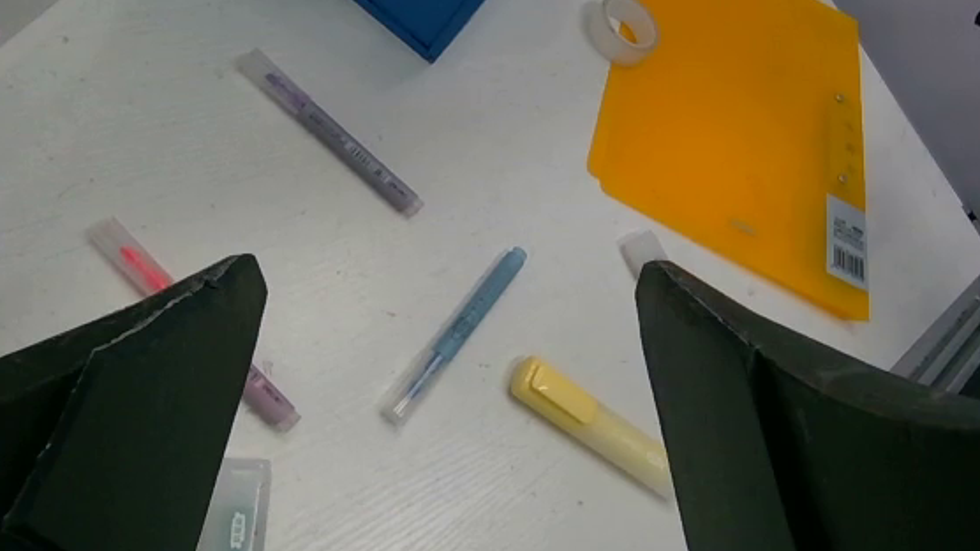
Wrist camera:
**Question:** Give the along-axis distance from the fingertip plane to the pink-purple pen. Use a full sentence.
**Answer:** Only counting the approach direction, the pink-purple pen is forward of the fingertip plane by 9.4 cm.

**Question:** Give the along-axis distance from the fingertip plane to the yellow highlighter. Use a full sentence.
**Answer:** Only counting the approach direction, the yellow highlighter is forward of the fingertip plane by 6.9 cm.

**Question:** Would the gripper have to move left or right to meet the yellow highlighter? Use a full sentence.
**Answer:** Horizontally, the yellow highlighter is offset from the gripper to the right.

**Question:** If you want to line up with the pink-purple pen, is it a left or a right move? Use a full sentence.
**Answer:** With the gripper as reference, the pink-purple pen sits to the left.

